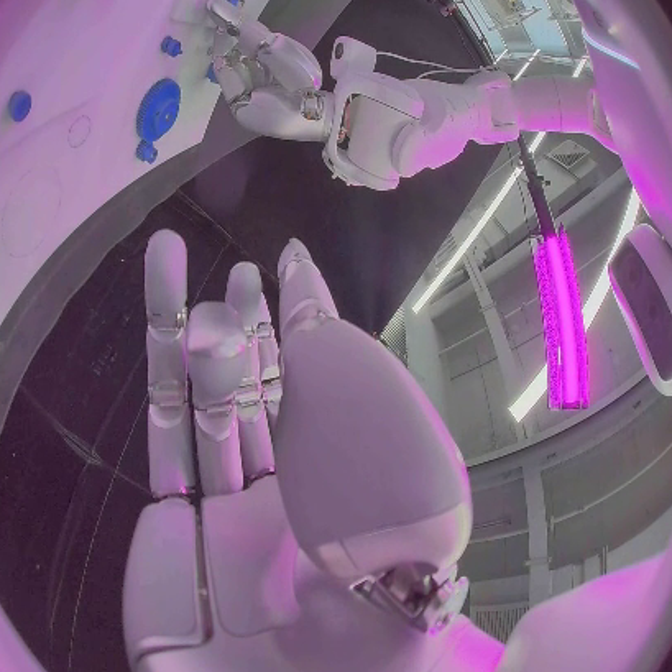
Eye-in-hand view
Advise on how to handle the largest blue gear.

Grip it gently by its outer rim and avoid forcing or scraping its teeth.

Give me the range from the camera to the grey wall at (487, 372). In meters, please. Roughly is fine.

2.4

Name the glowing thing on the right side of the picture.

It is a tube-shaped light glowing bright magenta.

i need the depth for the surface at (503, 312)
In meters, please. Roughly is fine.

2.3

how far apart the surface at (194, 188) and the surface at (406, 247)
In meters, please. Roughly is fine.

1.1

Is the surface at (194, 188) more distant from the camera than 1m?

No

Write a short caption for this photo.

Robot hands beside blue gears

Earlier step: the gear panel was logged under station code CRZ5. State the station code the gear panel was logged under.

The gear panel was logged under station code CRZ5.

